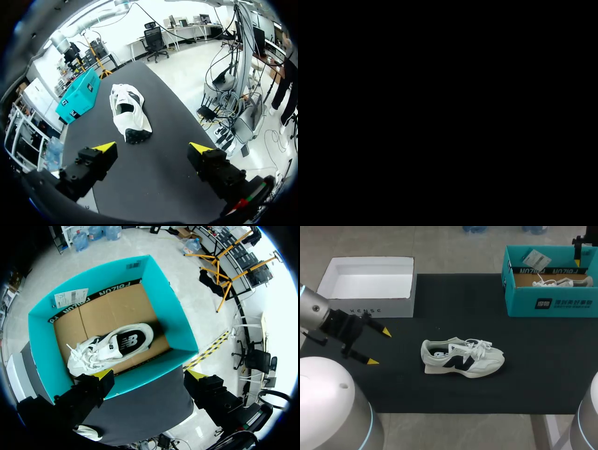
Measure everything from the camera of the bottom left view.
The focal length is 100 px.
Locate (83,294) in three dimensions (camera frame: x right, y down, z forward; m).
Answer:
(-0.208, -0.130, 0.241)

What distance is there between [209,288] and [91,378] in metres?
2.079

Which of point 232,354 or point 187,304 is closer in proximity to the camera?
point 187,304

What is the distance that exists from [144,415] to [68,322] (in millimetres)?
473

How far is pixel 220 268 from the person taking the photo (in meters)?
1.565

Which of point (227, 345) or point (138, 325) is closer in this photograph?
point (138, 325)

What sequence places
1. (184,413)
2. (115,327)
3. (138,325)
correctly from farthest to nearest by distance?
(184,413) → (115,327) → (138,325)

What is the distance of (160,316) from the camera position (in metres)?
0.317

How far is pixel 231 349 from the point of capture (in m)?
1.498

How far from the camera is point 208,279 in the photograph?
56.25 inches

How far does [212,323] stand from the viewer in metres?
1.405

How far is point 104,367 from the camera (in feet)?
0.709

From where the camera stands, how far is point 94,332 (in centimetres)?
29.7

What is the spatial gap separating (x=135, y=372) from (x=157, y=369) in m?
0.068

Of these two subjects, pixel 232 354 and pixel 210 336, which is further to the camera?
pixel 232 354

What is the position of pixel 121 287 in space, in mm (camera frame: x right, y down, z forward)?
(-104, -178, 324)

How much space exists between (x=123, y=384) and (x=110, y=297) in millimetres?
287

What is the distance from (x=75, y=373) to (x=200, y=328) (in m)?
1.487

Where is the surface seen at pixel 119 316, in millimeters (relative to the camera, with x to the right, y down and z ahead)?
(-103, -65, 320)

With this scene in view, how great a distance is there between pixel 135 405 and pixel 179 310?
14.10 inches

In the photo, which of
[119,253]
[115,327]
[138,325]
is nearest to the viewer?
[138,325]

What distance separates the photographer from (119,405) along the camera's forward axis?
296mm

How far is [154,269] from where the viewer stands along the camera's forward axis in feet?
0.725
